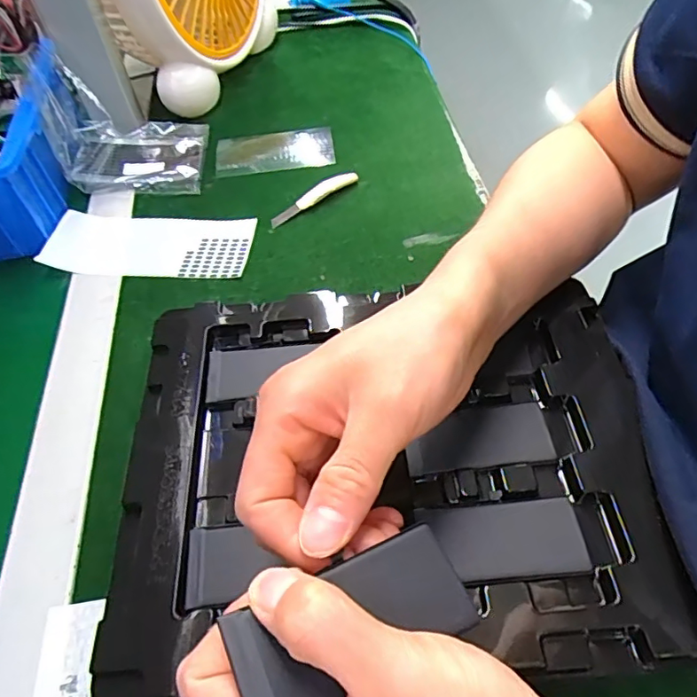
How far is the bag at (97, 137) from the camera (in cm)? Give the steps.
Edge pixels: (28, 80), (202, 174)
Actual span across the line of sight ≈ 16.8 cm
Apparent span = √((202 - 28)² + (174 - 80)²) = 198 px
Focal length ≈ 540 px
Distance from the camera = focal length · actual span / apparent span = 540 · 16.8 / 198 = 45.8 cm
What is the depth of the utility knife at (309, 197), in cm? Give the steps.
Edge pixels: (270, 221), (356, 173)
Actual span across the line of sight ≈ 8.3 cm
Apparent span = √((356 - 270)² + (221 - 173)²) = 98 px
Distance from the camera = focal length · actual span / apparent span = 540 · 8.3 / 98 = 45.7 cm
